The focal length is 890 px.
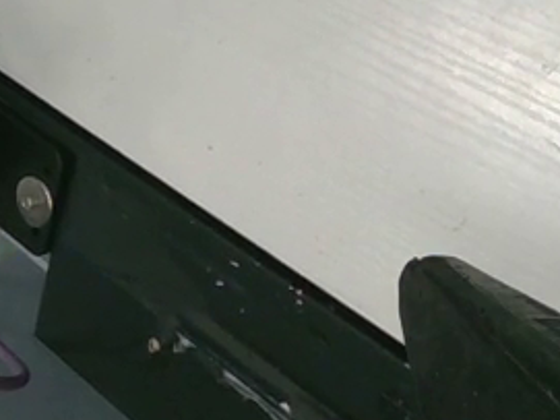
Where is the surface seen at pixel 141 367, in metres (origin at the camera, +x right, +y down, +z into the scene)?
(-0.075, 0.083, 0.475)

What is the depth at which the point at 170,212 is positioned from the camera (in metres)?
0.440

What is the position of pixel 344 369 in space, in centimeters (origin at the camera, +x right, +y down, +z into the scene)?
(2.6, 6.9, 40.1)

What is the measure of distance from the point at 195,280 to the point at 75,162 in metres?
0.096

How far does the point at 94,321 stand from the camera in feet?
1.609

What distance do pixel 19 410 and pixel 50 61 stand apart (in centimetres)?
22.9

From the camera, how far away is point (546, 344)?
105 mm

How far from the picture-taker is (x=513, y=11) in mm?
323

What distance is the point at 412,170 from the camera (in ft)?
1.182

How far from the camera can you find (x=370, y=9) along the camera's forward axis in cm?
35.4

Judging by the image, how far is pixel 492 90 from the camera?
334mm

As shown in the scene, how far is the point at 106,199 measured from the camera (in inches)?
18.31

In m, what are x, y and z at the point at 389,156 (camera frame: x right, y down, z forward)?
(0.042, -0.022, 0.364)

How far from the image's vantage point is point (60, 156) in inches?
18.50
